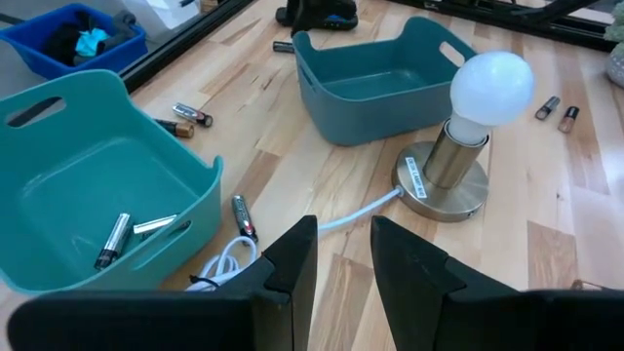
Input: If the photo were rotated 90 degrees clockwise, would the black-and-silver battery seen at [239, 206] appear below or above the white bulb?
Output: above
Input: Is it true or false that the white bulb lies on the side of the black-and-silver battery seen at [239, 206] opposite the right?
Output: false
Input: Starting a slow upward pan at the bottom of the picture, which would a viewer see before the other: the black-and-silver battery seen at [239, 206] or the white bulb?
Output: the black-and-silver battery
